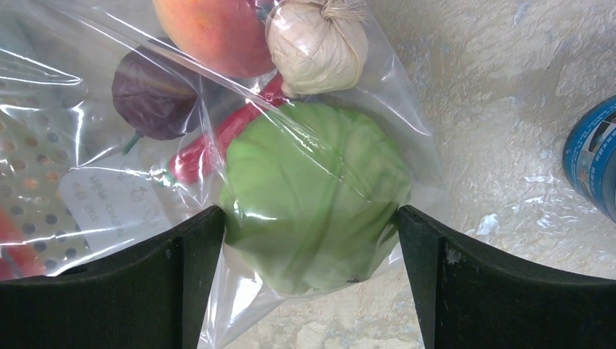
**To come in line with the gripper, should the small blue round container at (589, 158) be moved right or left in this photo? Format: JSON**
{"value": "left"}

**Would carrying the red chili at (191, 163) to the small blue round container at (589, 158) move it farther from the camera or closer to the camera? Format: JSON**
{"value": "closer"}

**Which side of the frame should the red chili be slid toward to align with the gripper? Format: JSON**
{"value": "right"}

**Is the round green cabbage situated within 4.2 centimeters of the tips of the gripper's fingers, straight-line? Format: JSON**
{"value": true}

